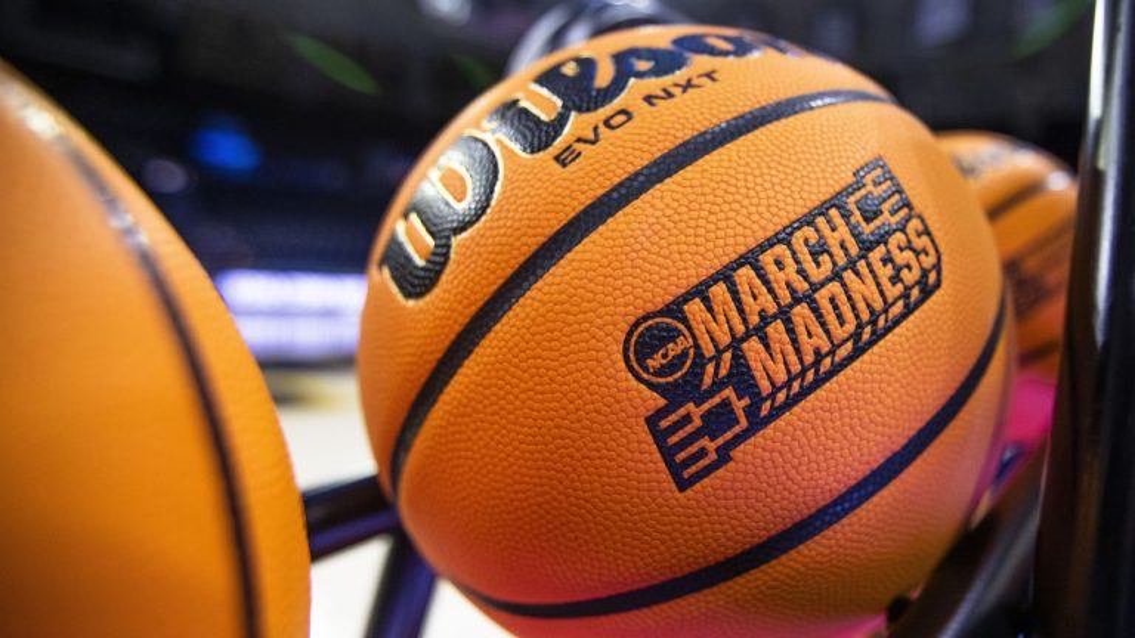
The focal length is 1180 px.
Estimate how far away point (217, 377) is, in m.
0.47
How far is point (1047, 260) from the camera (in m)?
0.94
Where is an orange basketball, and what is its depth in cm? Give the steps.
Pixel: (1024, 232)
Edge pixels: (998, 135), (1054, 377)
Span in the image = sqrt((1054 - 998)^2 + (377 - 135)^2) = 248 px
Real span: about 20.5 cm
Distance from the camera = focal length * real span / span in the image = 1180 * 20.5 / 248 = 97.5 cm
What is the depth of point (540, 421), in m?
0.58
